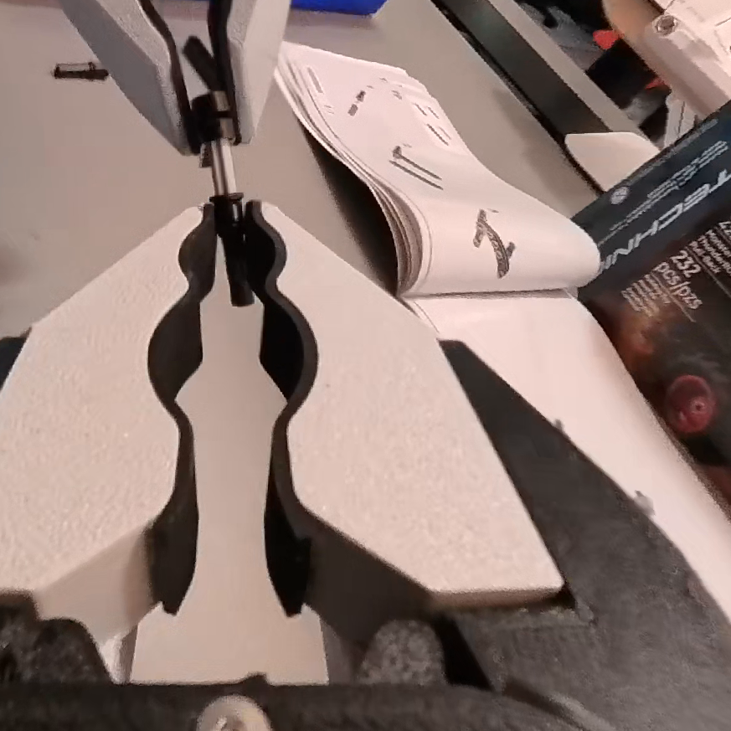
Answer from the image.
Compute the norm of the vector from the thin metal rod at <223, 172> to the spot at pixel <277, 120>. Measure in cm. Leave out the unit.
21.6
What is the depth value of the spot at pixel <531, 537>, in cm? Leave out the unit.
7.6
The spot at pixel <651, 285> to the spot at pixel <500, 160>, how far, in cm? Leave out the unit.
13.8
I'd like the distance from the camera to the thin metal rod at <223, 172>. Measure in cm. Leave out the unit.
13.3
